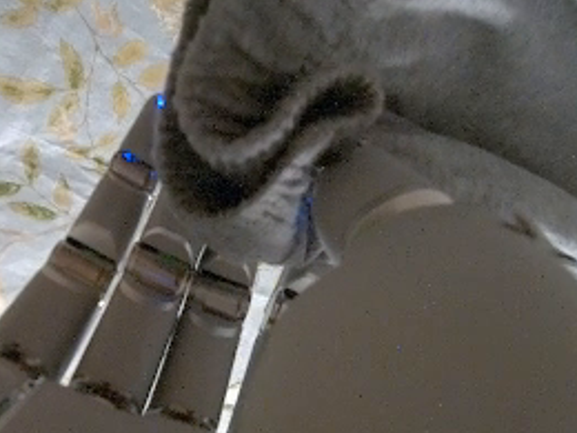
The camera's distance to point <9, 36> comes out to 14.9 inches.
Relative to the camera, point <58, 5> sits at a depth of 15.3 inches.
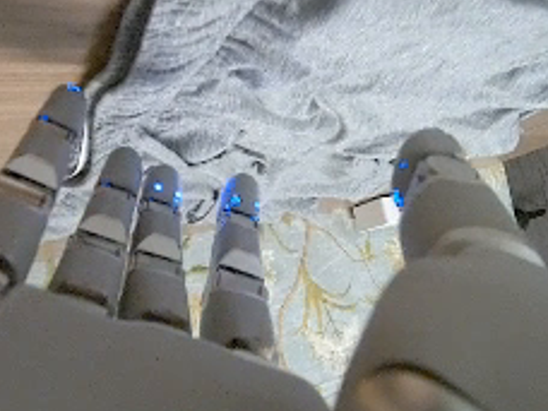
The camera's distance to point <301, 258> comes out to 35.5 inches.
Relative to the camera, point <359, 22> sits at a depth of 7.7 inches.
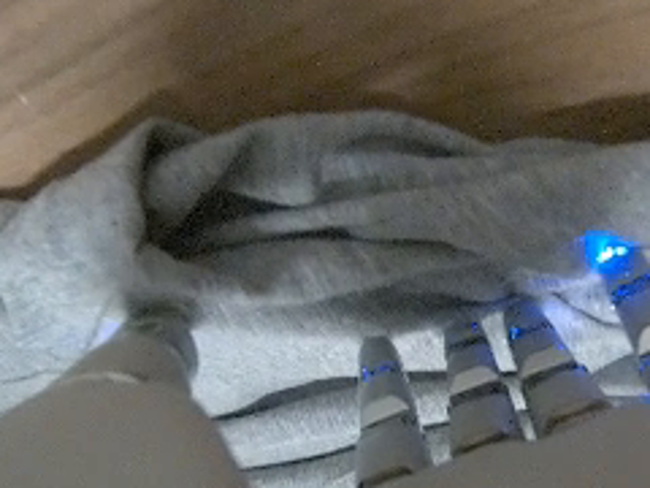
The camera's distance to point <375, 169> comes out to 5.4 inches.
Relative to the camera, point <242, 245> sits at a depth of 6.0 inches.
